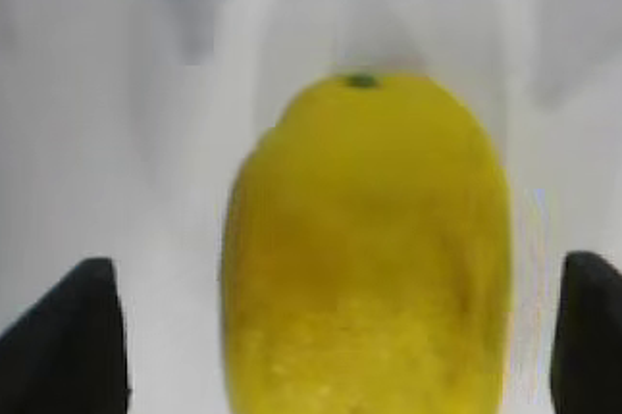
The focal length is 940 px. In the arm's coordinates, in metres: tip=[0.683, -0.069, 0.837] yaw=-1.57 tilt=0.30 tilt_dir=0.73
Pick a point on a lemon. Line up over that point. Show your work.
Lemon: at (364, 249)
Where the gripper would land: (350, 280)
Offset right in the image ~ 0.001 m
Offset up in the image ~ 0.004 m
Image right, in the arm's axes = (cos(yaw), sin(yaw)) = (cos(-1.57), sin(-1.57)) = (0.001, -1.000)
Image up, in the arm's axes = (-sin(yaw), cos(yaw)) = (1.000, 0.001)
Move = offset right * image right + offset up * image up = 0.001 * (0.001, -1.000) + 0.004 * (1.000, 0.001) = (0.004, -0.001) m
New position = tip + move = (0.683, -0.069) + (0.004, -0.001) = (0.687, -0.070) m
Length of the move = sqrt(0.004**2 + (-0.001)**2) = 0.004 m
Lined up before moving (within 0.02 m)? 0.004 < 0.02, so yes
